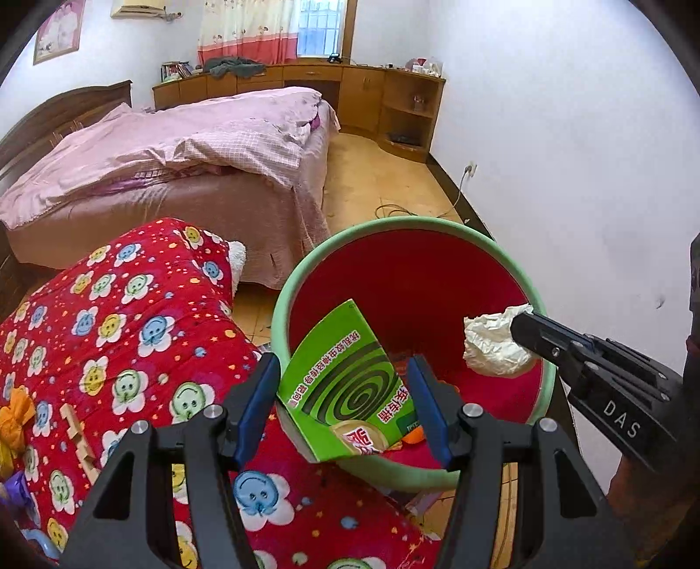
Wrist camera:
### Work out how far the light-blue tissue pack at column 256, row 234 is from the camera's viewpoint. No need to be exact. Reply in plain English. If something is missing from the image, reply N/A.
N/A

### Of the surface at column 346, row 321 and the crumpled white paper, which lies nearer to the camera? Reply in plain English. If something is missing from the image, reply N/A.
Weighing the surface at column 346, row 321 against the crumpled white paper for camera distance, the nearer is the surface at column 346, row 321.

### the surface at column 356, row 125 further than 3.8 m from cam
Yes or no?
no

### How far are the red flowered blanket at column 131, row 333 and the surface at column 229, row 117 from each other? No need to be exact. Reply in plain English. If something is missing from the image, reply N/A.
Going straight from the red flowered blanket at column 131, row 333 to the surface at column 229, row 117 covers 1.14 m.

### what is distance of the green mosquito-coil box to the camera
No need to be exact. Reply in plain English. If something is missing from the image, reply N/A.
The green mosquito-coil box sits 0.11 m from the camera.

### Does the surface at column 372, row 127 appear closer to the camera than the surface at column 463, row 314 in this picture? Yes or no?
no

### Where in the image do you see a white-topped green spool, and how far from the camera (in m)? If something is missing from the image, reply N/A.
N/A

